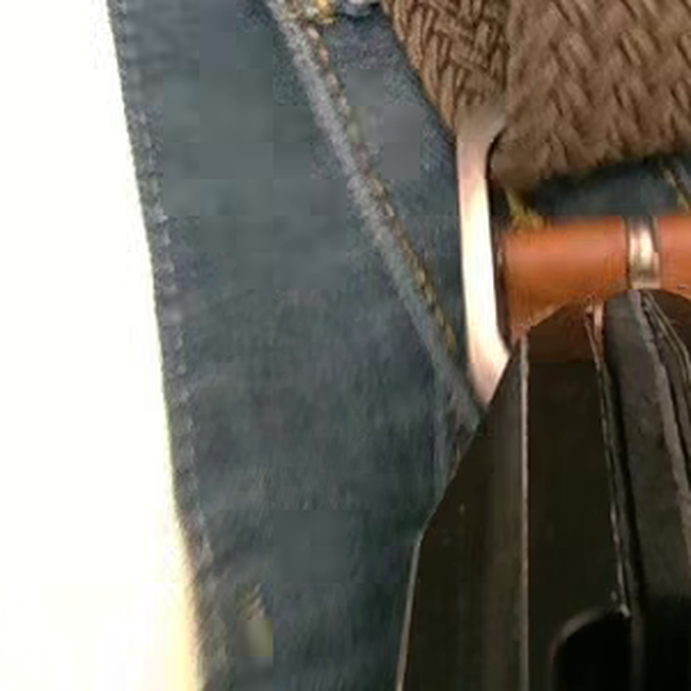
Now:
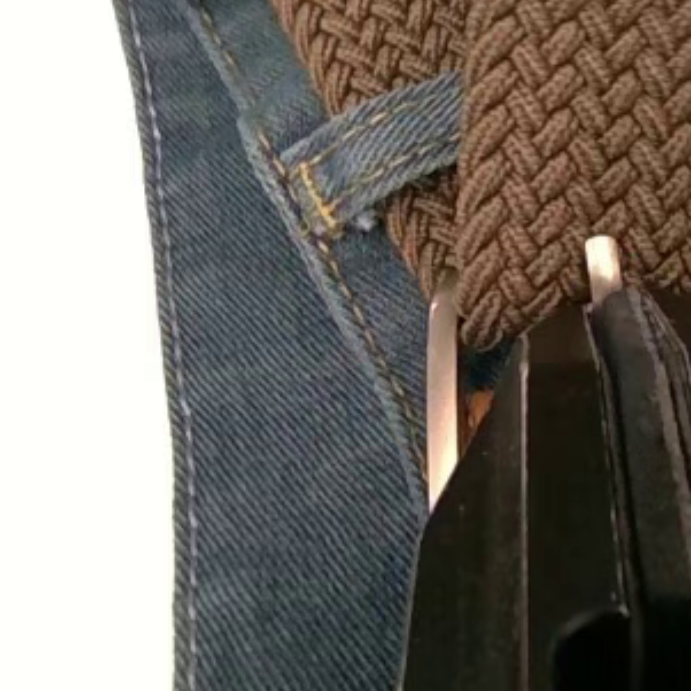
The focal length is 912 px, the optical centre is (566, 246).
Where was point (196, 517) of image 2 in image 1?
[180, 313]
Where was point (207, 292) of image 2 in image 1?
[180, 105]
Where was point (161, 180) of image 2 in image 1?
out of view
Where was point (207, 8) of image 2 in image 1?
out of view
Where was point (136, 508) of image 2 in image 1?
[91, 321]
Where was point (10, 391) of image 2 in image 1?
out of view
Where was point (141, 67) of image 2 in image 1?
out of view
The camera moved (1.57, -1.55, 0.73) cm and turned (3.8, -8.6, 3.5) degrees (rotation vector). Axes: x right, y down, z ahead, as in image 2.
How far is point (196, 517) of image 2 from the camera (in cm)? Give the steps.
Same point in image 1: (180, 313)
Lens distortion: small
Without the rotation = (180, 313) rotated by (-3.8, 8.6, -3.5) degrees = (337, 388)
Shift in x = 337 - 196 = 141 px
Pixels from centre = 337 - 566 = -229 px
Depth = (focal length * move right - pixels from centre * move ahead) / shift = (912 * 1.57 - (-229) * 0.73) / 141 = (1431.84 - (-167.17)) / 141 = 1599.01 / 141 = 11.3 cm
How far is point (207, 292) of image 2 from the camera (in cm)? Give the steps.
Same point in image 1: (180, 105)
Lens distortion: small
Without the rotation = (180, 105) rotated by (-3.8, 8.6, -3.5) degrees = (329, 190)
Shift in x = 329 - 207 = 122 px
Pixels from centre = 329 - 566 = -237 px
Depth = (focal length * move right - pixels from centre * move ahead) / shift = (912 * 1.57 - (-237) * 0.73) / 122 = (1431.84 - (-173.01)) / 122 = 1604.85 / 122 = 13.2 cm
